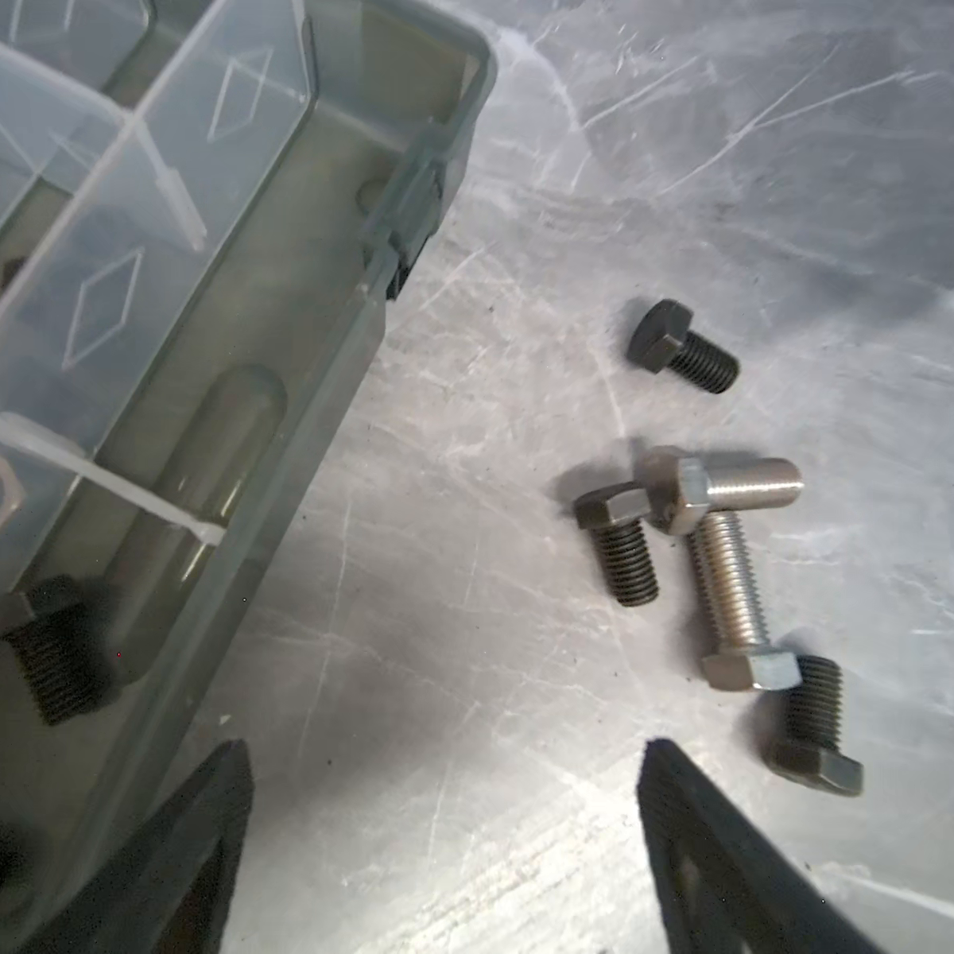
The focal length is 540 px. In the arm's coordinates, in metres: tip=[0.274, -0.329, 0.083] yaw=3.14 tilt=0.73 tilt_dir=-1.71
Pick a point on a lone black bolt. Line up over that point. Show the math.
Lone black bolt: at (681, 343)
Going straight down, the gripper lands at: (415, 713)
Offset right in the picture ≈ 0.083 m
Offset up in the picture ≈ 0.104 m
Picture right, in the arm's axes = (cos(yaw), sin(yaw)) = (cos(3.14), sin(3.14)) = (-1.000, 0.002)
Picture up, in the arm's axes = (-sin(yaw), cos(yaw)) = (-0.002, -1.000)
Move = offset right × picture right + offset up × picture up = 0.083 × (-1.000, 0.002) + 0.104 × (-0.002, -1.000) = (-0.083, -0.104) m
New position = tip + move = (0.274, -0.329) + (-0.083, -0.104) = (0.191, -0.433) m
Distance to move = √((-0.083)² + (-0.104)²) = 0.133 m
Lined up already (within 0.02 m)? 0.133 ≥ 0.02, so no
